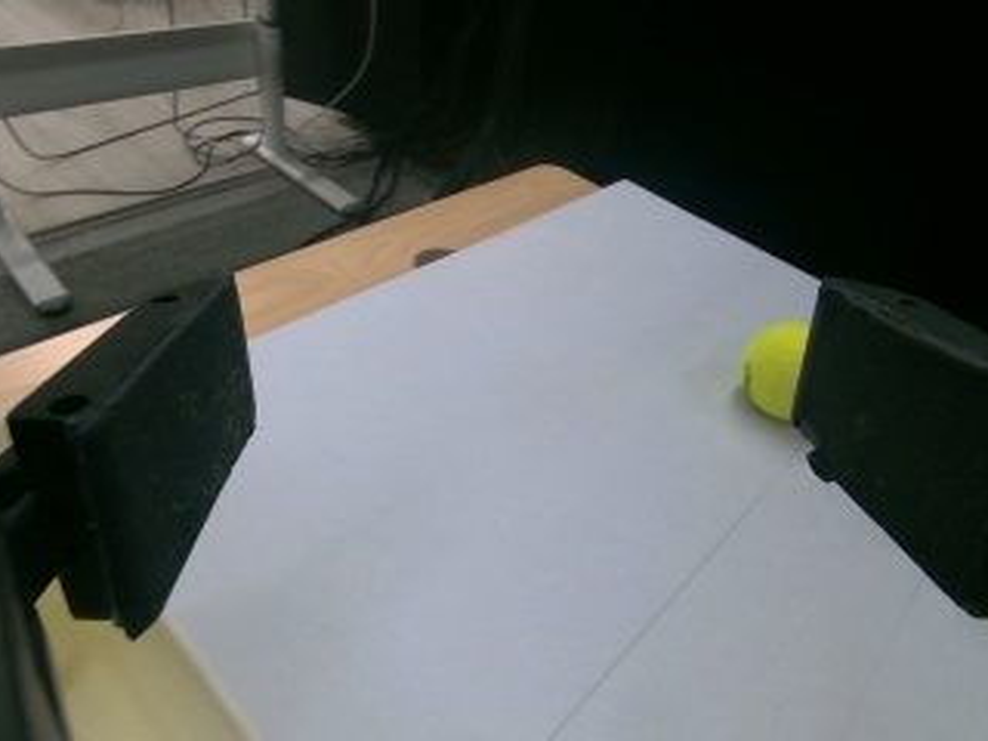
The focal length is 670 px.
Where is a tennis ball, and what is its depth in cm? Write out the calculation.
Location: (773, 350)
Edges: (762, 409), (781, 322)
Size in pixels = √((781 − 762)² + (409 − 322)²) = 89 px
Actual size ≈ 5.9 cm
Distance from the camera = focal length × actual size / size in pixels = 670 × 5.9 / 89 = 44.4 cm
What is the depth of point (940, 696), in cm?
32.4
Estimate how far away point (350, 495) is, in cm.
36.1
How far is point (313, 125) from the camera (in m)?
2.323
